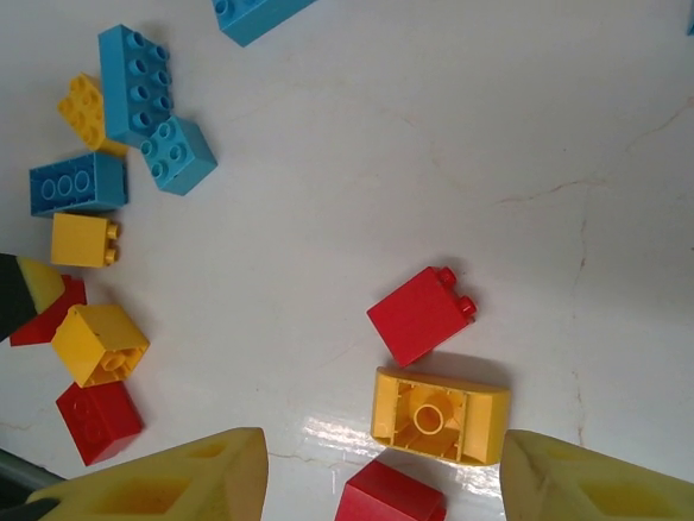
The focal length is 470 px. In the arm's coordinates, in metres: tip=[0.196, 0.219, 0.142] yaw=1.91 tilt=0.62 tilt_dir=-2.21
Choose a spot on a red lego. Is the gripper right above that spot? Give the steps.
Red lego: pixel (389, 518)
Going straight down, the gripper lands at: (488, 369)
Gap right in the image ~ -0.037 m
Gap up in the image ~ -0.061 m
Image right, in the arm's axes = (cos(yaw), sin(yaw)) = (cos(1.91), sin(1.91)) = (-0.333, 0.943)
Image up, in the arm's axes = (-sin(yaw), cos(yaw)) = (-0.943, -0.333)
Move = gap right * image right + gap up * image up = -0.037 * (-0.333, 0.943) + (-0.061) * (-0.943, -0.333) = (0.070, -0.015) m
Target = tip + move = (0.196, 0.219) + (0.070, -0.015) = (0.266, 0.204) m
Distance to move = sqrt(0.070**2 + (-0.015)**2) = 0.072 m
Lined up (within 0.02 m)? 0.072 >= 0.02, so no
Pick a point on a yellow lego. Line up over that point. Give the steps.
Yellow lego: pixel (99, 344)
Going straight down, the gripper lands at: (488, 369)
Gap right in the image ~ -0.215 m
Gap up in the image ~ 0.007 m
Image right, in the arm's axes = (cos(yaw), sin(yaw)) = (cos(1.91), sin(1.91)) = (-0.333, 0.943)
Image up, in the arm's axes = (-sin(yaw), cos(yaw)) = (-0.943, -0.333)
Move = gap right * image right + gap up * image up = -0.215 * (-0.333, 0.943) + 0.007 * (-0.943, -0.333) = (0.065, -0.205) m
Target = tip + move = (0.196, 0.219) + (0.065, -0.205) = (0.261, 0.014) m
Distance to move = sqrt(0.065**2 + (-0.205)**2) = 0.215 m
Lined up before moving (within 0.02 m)? 0.215 >= 0.02, so no
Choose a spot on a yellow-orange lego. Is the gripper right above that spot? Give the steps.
Yellow-orange lego: pixel (80, 107)
Going straight down, the gripper lands at: (488, 369)
Gap right in the image ~ -0.248 m
Gap up in the image ~ 0.153 m
Image right, in the arm's axes = (cos(yaw), sin(yaw)) = (cos(1.91), sin(1.91)) = (-0.333, 0.943)
Image up, in the arm's axes = (-sin(yaw), cos(yaw)) = (-0.943, -0.333)
Move = gap right * image right + gap up * image up = -0.248 * (-0.333, 0.943) + 0.153 * (-0.943, -0.333) = (-0.062, -0.285) m
Target = tip + move = (0.196, 0.219) + (-0.062, -0.285) = (0.134, -0.066) m
Distance to move = sqrt((-0.062)**2 + (-0.285)**2) = 0.292 m
Lined up (within 0.02 m)? 0.292 >= 0.02, so no
